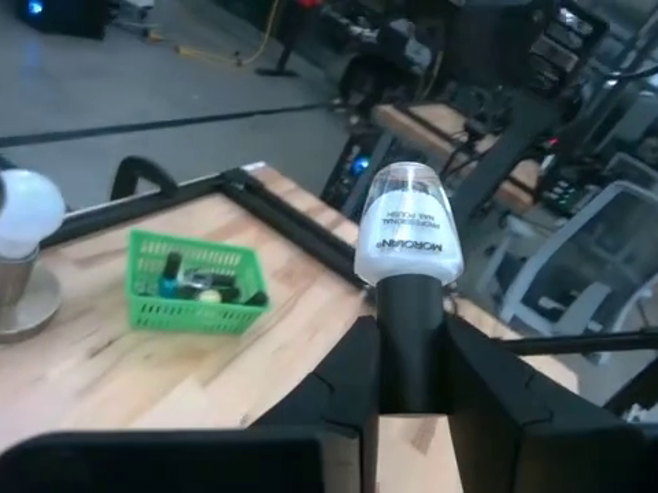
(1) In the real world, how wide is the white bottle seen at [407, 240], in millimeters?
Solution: Approximately 25 millimeters.
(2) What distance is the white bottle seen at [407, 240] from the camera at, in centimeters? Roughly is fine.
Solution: I'd estimate 11 centimeters.
